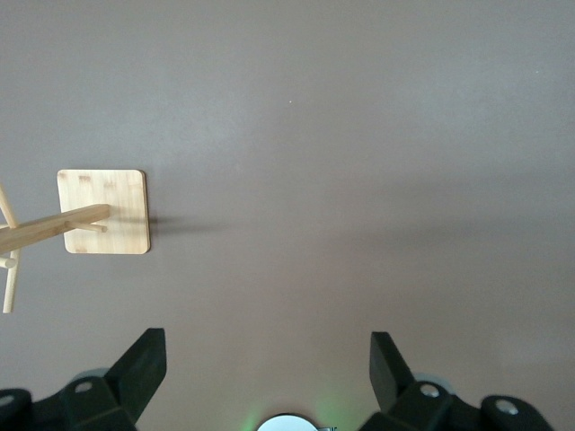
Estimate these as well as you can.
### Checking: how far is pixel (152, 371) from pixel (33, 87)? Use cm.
The vector from pixel (152, 371) to pixel (33, 87) has a length of 69.3 cm.

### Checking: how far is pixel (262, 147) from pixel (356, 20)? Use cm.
The vector from pixel (262, 147) to pixel (356, 20) has a length of 26.8 cm.

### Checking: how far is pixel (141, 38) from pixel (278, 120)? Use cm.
The vector from pixel (141, 38) to pixel (278, 120) has a length of 27.6 cm.

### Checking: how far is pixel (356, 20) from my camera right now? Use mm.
From the lens, pixel (356, 20) is about 587 mm away.

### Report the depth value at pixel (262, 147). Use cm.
The z-distance from the camera to pixel (262, 147) is 63.0 cm.

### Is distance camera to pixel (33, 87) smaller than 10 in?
No.

